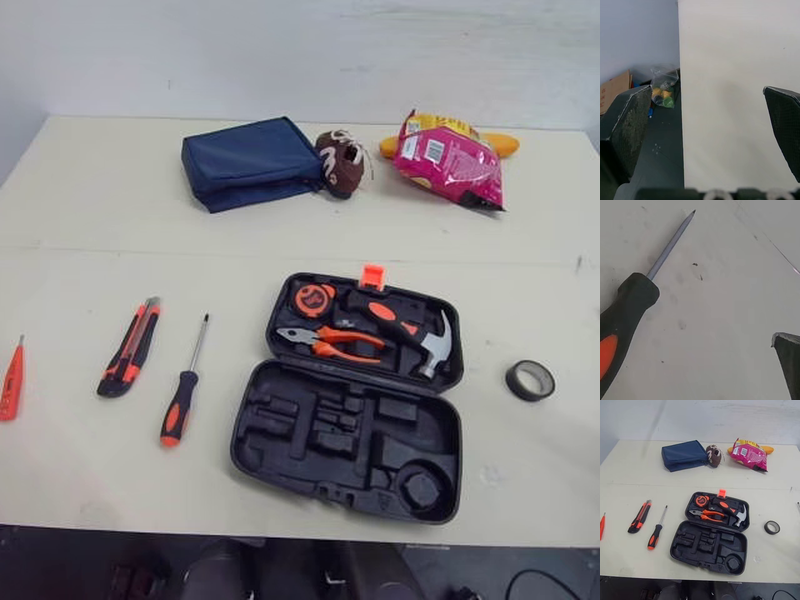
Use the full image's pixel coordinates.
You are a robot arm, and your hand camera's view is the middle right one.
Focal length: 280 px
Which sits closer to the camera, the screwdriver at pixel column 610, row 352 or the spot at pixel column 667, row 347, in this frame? the screwdriver at pixel column 610, row 352
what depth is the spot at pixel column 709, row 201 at around 26.9 centimeters
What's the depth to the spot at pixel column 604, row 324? around 12.9 centimeters
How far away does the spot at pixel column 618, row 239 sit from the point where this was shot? around 18.1 centimeters
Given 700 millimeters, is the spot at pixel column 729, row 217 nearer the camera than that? yes
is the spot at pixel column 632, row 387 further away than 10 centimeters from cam yes
